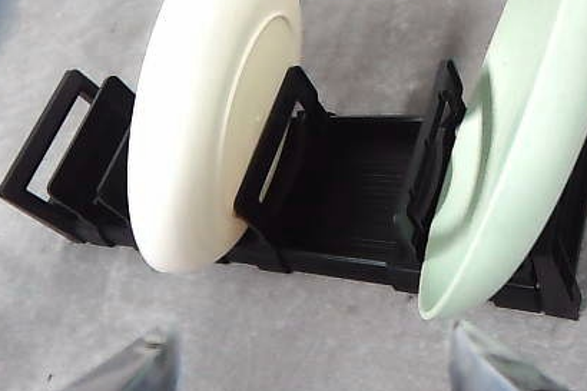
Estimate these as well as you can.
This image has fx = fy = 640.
| the plate @ (226,33) along-axis offset from the jaw tips | 19.2 centimetres |
| required lateral move for the plate @ (226,33) | left |
